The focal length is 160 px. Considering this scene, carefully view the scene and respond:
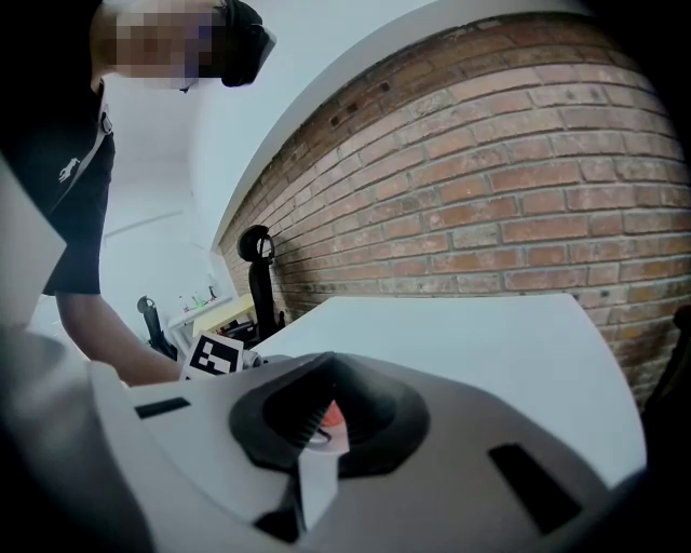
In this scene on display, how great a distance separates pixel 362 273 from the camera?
0.568 metres

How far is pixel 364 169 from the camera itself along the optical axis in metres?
0.426

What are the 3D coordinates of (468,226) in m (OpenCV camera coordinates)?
(0.291, -0.115, 0.319)

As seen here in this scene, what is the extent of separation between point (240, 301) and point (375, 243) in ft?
4.127

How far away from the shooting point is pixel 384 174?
39.6 centimetres

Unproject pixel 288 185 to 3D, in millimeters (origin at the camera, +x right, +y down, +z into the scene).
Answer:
(-239, -395, 641)

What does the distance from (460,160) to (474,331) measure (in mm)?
368

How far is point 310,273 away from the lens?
0.753 m

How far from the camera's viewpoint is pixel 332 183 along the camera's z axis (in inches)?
20.11

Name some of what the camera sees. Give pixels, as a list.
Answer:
- red apple (329, 415)

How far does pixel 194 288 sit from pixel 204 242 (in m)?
0.588

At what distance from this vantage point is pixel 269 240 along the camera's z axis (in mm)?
754

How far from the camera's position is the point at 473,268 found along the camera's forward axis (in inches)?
13.38

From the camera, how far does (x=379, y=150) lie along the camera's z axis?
0.378 metres

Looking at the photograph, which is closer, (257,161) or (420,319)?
(420,319)

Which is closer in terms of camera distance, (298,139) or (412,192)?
(412,192)

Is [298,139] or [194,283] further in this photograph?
[194,283]

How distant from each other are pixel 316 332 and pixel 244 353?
0.966 feet
